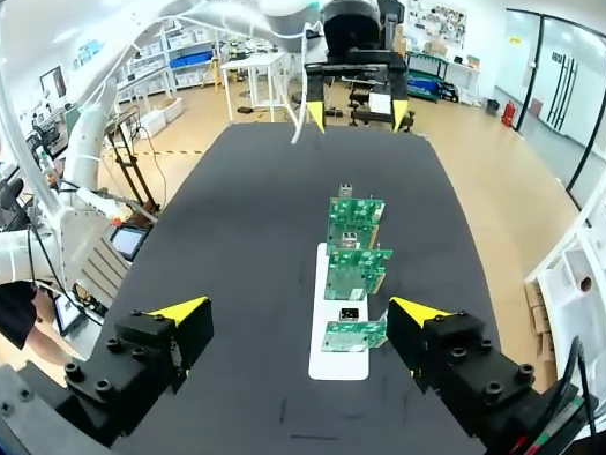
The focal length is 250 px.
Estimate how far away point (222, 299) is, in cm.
35.2
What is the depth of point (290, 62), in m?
3.30
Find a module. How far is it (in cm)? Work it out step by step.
Pixel: (356, 270)
Edge pixels: (328, 274), (385, 275)
Size in pixels = √((385 − 328)² + (275 − 274)²) = 57 px
Physical size ≈ 6.7 cm
Distance = focal length × physical size ÷ size in pixels = 250 × 6.7 ÷ 57 = 29.4 cm
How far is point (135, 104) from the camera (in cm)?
357.8
